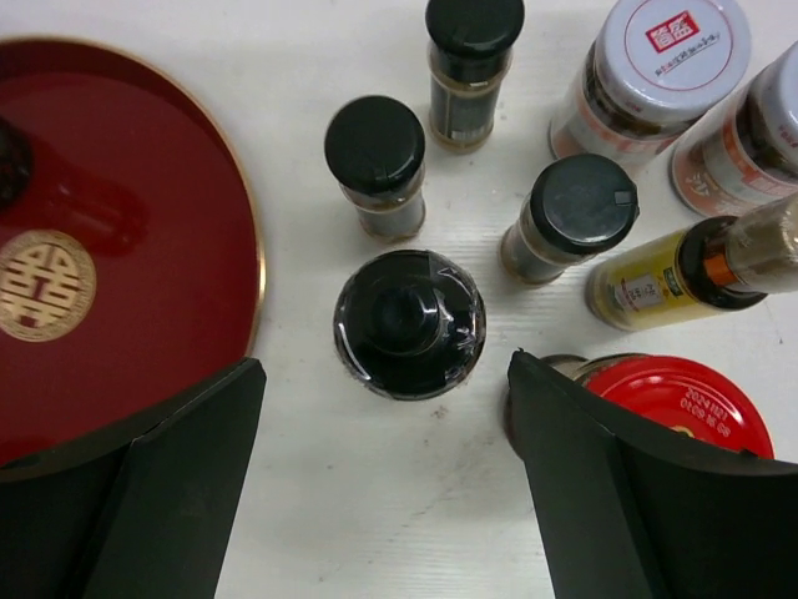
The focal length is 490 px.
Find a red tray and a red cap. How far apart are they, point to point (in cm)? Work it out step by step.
Red tray: at (134, 271), depth ≈ 30.1 cm
Red cap: at (680, 393), depth ≈ 14.9 cm
Offset in the image plane ≈ 25.6 cm
Depth offset = 30.1 - 14.9 = 15.2 cm
Straight-line distance = √(offset in the image plane² + depth offset²) = √(25.6² + 15.2²) = 29.8 cm
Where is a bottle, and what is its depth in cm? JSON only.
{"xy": [666, 59], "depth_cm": 20.4}
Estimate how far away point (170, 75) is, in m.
0.32
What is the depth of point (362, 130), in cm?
19.7
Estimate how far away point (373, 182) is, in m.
0.20
